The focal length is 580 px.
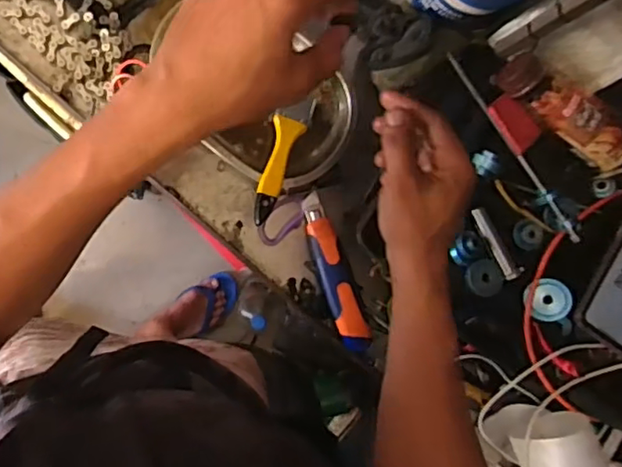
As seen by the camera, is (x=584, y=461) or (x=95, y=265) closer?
(x=584, y=461)

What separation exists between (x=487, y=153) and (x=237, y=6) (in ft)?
1.23

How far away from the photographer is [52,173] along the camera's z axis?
32.4 centimetres

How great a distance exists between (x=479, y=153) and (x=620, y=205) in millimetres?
147

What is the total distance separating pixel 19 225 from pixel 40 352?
0.38 m

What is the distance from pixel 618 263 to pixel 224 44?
48.7 cm

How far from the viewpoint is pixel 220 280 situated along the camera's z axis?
4.650 feet

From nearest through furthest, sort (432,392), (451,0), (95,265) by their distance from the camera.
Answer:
1. (432,392)
2. (451,0)
3. (95,265)

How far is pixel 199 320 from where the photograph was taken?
4.539ft

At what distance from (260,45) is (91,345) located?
17.53 inches

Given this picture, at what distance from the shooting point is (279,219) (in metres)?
0.63

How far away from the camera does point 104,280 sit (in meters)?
1.40

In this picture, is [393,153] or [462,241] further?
[462,241]

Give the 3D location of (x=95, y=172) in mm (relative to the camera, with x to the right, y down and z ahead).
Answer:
(-127, -36, 325)

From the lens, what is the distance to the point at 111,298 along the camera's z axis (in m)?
1.40

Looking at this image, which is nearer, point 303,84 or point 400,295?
point 303,84

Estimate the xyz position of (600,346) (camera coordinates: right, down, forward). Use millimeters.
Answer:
(281, 113, 643)

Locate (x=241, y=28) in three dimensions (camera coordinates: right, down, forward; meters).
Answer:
(-0.040, -0.112, 0.317)

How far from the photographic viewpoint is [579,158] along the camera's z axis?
661mm

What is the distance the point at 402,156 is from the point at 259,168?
0.581ft

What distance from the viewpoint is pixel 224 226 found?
611 mm

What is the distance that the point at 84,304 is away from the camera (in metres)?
1.40

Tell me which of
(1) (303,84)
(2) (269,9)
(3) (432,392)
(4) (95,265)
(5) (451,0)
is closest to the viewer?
(2) (269,9)
